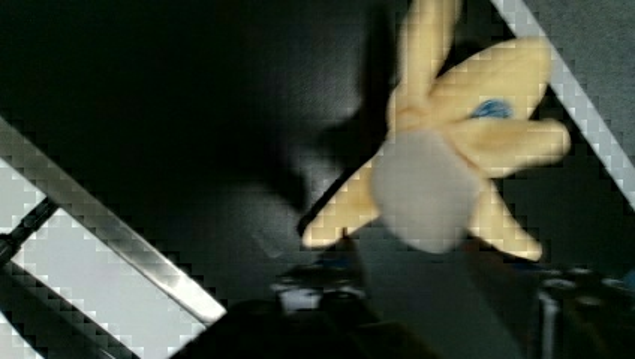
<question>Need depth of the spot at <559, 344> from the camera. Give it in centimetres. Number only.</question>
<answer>11.5</answer>
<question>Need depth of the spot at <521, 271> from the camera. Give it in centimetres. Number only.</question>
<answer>13.5</answer>
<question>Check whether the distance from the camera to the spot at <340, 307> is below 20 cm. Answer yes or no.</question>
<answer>Yes.</answer>
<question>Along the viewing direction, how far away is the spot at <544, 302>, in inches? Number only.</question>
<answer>4.7</answer>
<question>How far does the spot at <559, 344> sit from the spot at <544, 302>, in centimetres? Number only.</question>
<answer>1.0</answer>
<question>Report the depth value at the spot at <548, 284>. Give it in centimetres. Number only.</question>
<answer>12.5</answer>
